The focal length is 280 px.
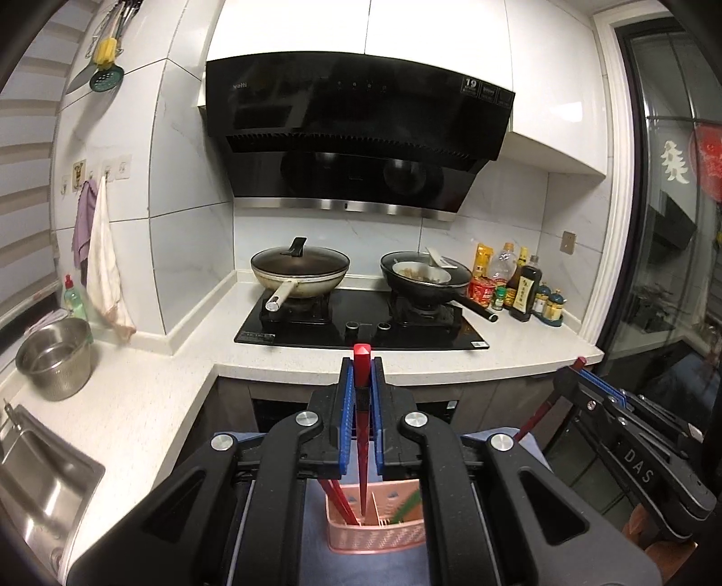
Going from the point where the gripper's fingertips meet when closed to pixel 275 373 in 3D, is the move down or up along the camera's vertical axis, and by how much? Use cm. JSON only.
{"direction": "down", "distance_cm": 16.0}

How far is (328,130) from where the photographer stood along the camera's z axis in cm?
67.1

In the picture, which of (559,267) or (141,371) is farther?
(559,267)

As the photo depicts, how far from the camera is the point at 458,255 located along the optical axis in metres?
1.19

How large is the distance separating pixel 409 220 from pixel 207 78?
36.28 inches

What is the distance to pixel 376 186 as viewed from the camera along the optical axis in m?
0.95

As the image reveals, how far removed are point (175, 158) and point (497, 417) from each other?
1246 mm

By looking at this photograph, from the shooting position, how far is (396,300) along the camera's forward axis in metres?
1.00

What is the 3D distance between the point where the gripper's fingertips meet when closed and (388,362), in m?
0.59

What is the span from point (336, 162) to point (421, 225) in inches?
17.87

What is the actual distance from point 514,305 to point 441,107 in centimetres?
80.0

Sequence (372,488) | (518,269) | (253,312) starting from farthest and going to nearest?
(518,269)
(253,312)
(372,488)

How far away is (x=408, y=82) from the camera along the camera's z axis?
57.4cm

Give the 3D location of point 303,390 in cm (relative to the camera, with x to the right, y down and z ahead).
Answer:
(-14.8, 24.9, 66.7)

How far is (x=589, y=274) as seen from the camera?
852mm

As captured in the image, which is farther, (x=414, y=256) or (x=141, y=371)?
(x=414, y=256)

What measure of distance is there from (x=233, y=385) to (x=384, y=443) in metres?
0.70

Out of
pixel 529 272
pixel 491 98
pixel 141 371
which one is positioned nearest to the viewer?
pixel 141 371

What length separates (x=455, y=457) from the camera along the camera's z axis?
61 millimetres

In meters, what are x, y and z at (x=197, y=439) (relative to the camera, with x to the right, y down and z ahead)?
(-0.383, 0.343, 0.500)

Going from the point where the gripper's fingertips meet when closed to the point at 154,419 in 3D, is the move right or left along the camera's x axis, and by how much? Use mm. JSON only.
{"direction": "left", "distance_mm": 413}

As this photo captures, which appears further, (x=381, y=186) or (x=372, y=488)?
(x=381, y=186)

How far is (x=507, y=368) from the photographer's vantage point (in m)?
0.70

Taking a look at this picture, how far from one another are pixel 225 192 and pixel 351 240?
1.784 feet

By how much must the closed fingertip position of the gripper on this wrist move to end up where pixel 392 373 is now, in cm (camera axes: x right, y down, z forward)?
(7.5, 16.4, 52.7)

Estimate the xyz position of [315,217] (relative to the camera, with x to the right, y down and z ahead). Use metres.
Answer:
(-0.186, -0.304, 1.075)

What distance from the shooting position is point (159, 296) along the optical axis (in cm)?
55.4
